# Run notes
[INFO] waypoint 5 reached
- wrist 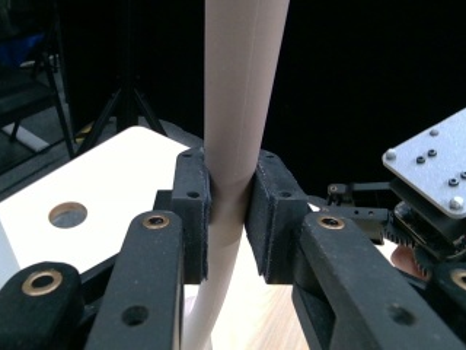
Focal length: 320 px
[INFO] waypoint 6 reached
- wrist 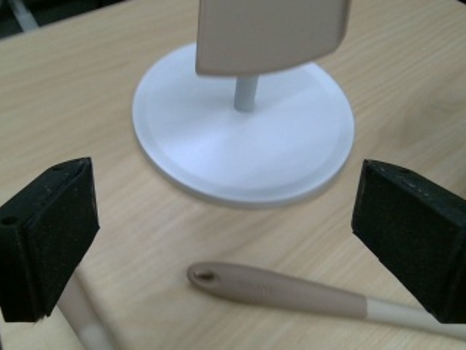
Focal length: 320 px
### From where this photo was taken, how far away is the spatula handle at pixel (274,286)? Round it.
21 centimeters

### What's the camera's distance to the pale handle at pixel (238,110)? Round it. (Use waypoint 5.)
8 centimeters

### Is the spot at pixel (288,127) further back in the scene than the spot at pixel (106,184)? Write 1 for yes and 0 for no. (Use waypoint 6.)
1

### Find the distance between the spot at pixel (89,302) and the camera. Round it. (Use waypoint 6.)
19 centimeters

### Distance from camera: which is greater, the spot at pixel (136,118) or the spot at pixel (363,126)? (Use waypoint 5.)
the spot at pixel (136,118)

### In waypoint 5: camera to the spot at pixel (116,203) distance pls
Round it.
45 centimeters

